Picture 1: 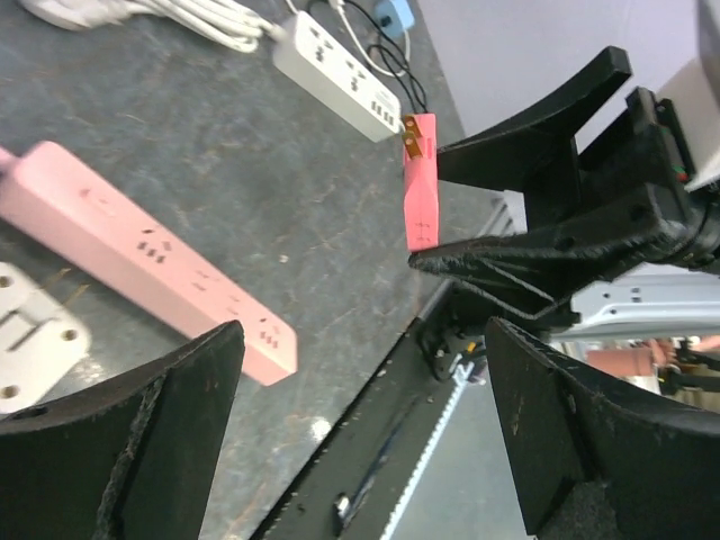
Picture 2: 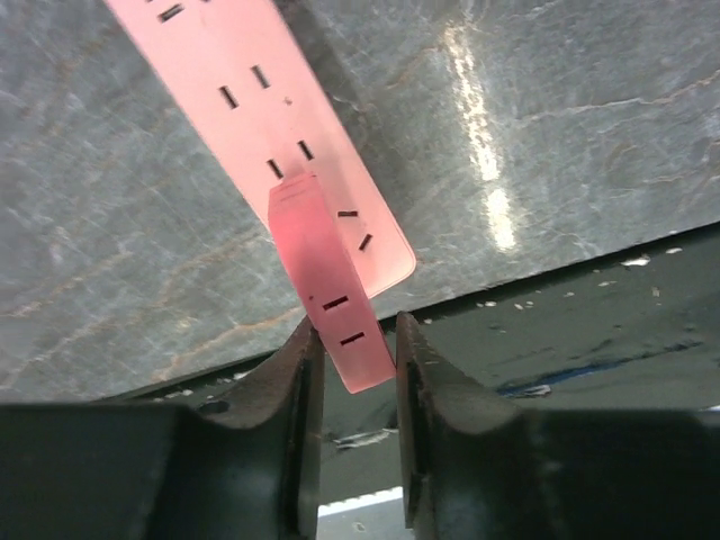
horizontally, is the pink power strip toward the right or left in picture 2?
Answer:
left
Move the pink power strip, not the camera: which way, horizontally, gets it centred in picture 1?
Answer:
right
